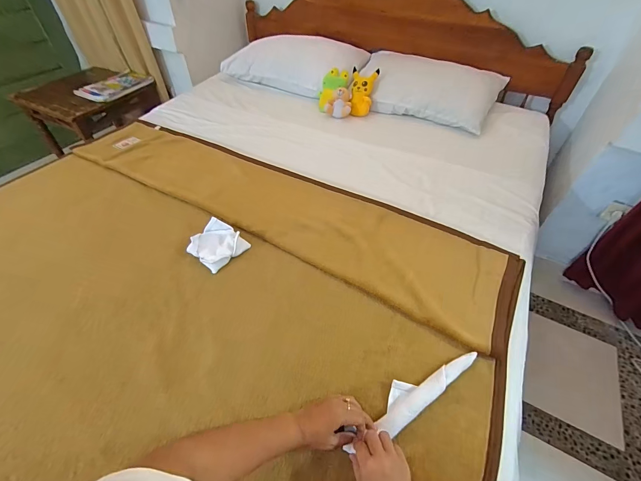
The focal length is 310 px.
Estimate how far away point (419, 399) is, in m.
0.577
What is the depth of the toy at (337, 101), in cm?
133.9
